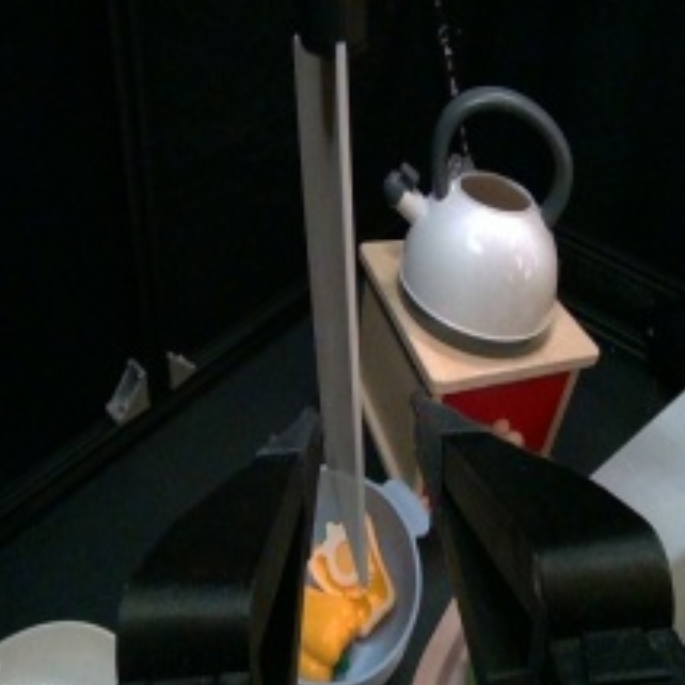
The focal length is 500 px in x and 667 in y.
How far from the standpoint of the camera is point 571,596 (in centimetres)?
7.1

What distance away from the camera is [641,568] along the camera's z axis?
7.3cm

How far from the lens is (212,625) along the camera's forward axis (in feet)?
0.228

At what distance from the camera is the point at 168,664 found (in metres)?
0.069

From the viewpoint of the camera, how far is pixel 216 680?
0.069m

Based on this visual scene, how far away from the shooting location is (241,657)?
0.069 meters

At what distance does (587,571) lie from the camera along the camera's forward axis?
72 mm

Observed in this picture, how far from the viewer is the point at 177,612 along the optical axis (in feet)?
0.230
